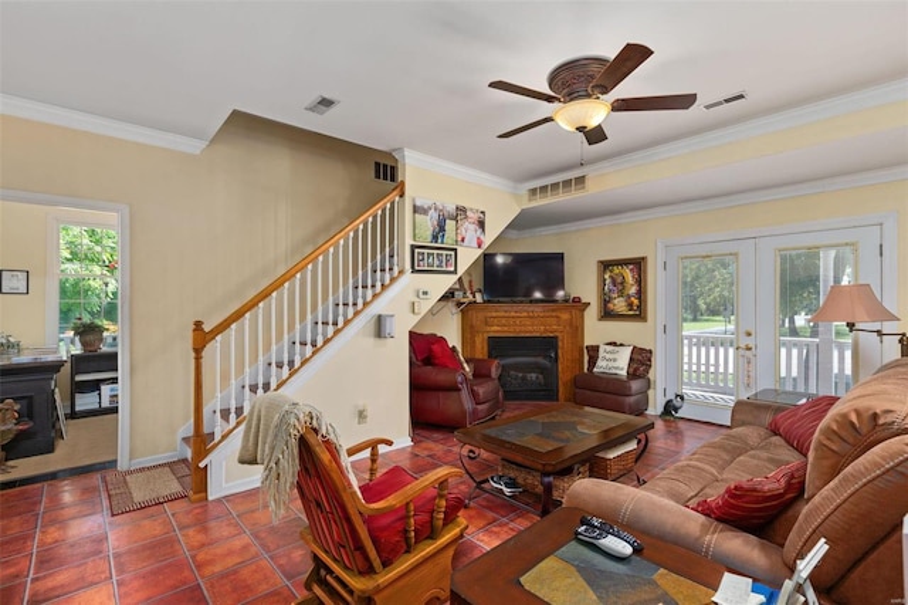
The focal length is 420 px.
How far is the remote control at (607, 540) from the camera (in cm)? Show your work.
Edge pixels: (576, 527), (631, 555)
True size across the view ≈ 20.2 cm
Size in pixels = √((631 - 576)² + (555 - 527)²) = 62 px
Depth = focal length × true size / size in pixels = 420 × 20.2 / 62 = 136.8 cm
